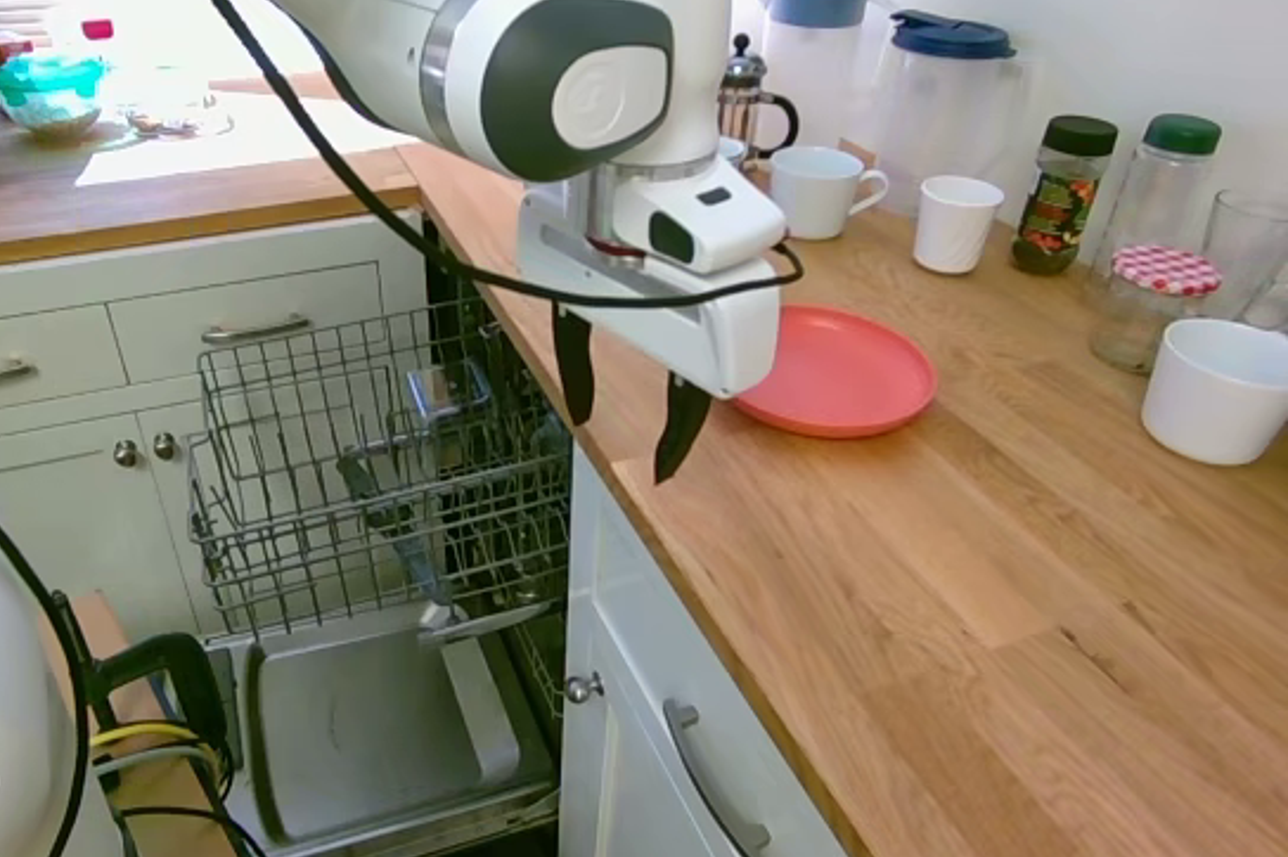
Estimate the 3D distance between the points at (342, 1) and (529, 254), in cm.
22.4
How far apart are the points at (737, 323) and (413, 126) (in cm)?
20.0
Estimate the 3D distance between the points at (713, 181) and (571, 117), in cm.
13.0
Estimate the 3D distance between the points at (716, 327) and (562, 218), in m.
0.137
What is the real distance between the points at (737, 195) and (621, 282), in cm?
9.1
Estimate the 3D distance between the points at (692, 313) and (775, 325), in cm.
4.7
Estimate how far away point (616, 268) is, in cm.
56.3
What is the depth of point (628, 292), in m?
0.557
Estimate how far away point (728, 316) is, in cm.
49.1
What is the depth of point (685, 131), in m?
0.489
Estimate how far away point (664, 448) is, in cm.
59.5
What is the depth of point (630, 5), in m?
0.418
